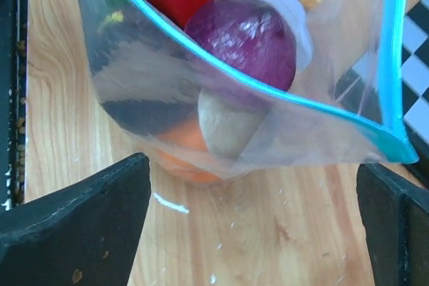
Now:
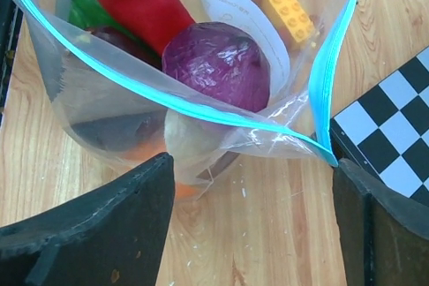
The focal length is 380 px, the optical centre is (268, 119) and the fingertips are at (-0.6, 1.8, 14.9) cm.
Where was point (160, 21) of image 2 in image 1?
out of view
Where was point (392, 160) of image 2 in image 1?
[413, 102]
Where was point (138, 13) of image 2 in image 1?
out of view
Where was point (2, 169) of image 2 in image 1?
[35, 155]
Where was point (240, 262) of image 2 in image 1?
[281, 218]
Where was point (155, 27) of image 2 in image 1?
out of view
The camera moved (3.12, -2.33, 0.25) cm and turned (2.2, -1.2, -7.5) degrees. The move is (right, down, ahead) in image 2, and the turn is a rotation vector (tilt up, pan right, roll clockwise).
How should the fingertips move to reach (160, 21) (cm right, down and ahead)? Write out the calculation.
Match in image 1: out of view, so can't triangulate
Depth ~ 24.6 cm
Right of the camera = (x - centre x) * depth / focal length = (160 - 268) * 24.6 / 380 = -7.0 cm
Down from the camera = (y - centre y) * depth / focal length = (21 - 119) * 24.6 / 380 = -6.3 cm
Offset = (right, down, depth) - fingertips = (-7.0, -6.3, 24.6) - (-0.6, 1.8, 14.9) = (-6.4, -8.1, 9.7) cm
If I closed now, would that point be between the fingertips? no
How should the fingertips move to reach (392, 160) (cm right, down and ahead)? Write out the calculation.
Match in image 1: (413, 102)
Lens distortion: small
With the camera's turn undone = (413, 102) rotated by (-2.2, 1.2, 7.5) degrees = (422, 136)
Disparity in x = 422 - 392 = 30 px
Pixels from centre = 422 - 268 = 154 px
Depth = (focal length * move right - pixels from centre * move ahead) / disparity = (380 * 3.12 - 154 * 0.25) / 30 = (1185.6 - 38.5) / 30 = 1147.1 / 30 = 38.2 cm
Right of the camera = (x - centre x) * depth / focal length = (392 - 268) * 38.2 / 380 = 12.5 cm
Down from the camera = (y - centre y) * depth / focal length = (160 - 119) * 38.2 / 380 = 4.1 cm
Offset = (right, down, depth) - fingertips = (12.5, 4.1, 38.2) - (-0.6, 1.8, 14.9) = (13.1, 2.3, 23.3) cm
If I closed now, would that point be between the fingertips? no
